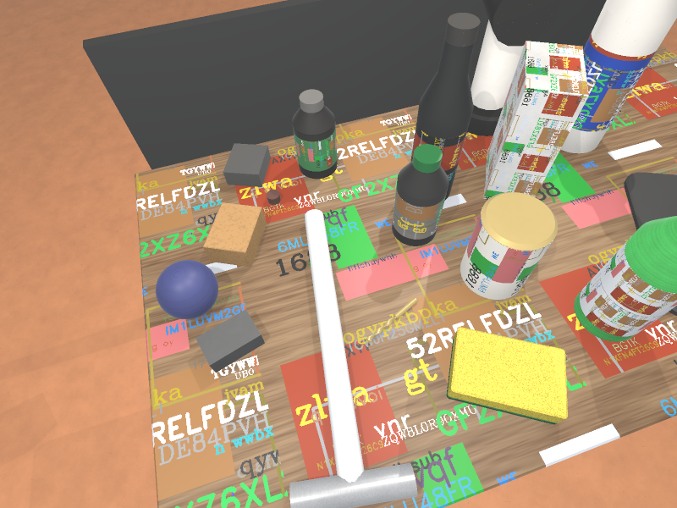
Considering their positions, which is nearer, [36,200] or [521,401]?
[521,401]

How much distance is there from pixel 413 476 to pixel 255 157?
0.445m

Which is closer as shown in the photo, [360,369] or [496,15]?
[360,369]

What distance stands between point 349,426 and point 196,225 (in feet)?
1.088

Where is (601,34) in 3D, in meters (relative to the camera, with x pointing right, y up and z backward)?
(0.312, 0.260, -0.497)

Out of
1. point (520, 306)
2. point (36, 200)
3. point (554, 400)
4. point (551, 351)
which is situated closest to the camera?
point (554, 400)

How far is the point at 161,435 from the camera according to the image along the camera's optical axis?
41.8 cm

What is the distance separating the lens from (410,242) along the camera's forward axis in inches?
20.82

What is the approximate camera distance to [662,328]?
0.462 meters

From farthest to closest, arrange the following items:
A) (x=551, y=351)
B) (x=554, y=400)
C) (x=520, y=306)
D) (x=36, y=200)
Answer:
(x=36, y=200) > (x=520, y=306) > (x=551, y=351) > (x=554, y=400)

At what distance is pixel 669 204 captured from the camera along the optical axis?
54.4 centimetres

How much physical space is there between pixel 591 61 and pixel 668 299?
316mm

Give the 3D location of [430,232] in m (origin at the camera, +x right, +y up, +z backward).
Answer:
(0.113, 0.027, -0.516)

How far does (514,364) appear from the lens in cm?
41.7

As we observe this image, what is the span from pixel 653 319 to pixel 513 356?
5.44 inches

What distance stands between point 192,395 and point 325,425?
0.143 meters

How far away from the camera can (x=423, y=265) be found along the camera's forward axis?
0.518 metres

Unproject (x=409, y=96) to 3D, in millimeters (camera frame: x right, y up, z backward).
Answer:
(142, 315, -842)

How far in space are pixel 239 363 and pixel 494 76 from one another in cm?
50.2

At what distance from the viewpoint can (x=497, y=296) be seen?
18.78 inches

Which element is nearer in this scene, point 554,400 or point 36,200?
point 554,400

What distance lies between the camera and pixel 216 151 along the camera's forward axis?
2.625ft

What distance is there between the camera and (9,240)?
1345 mm
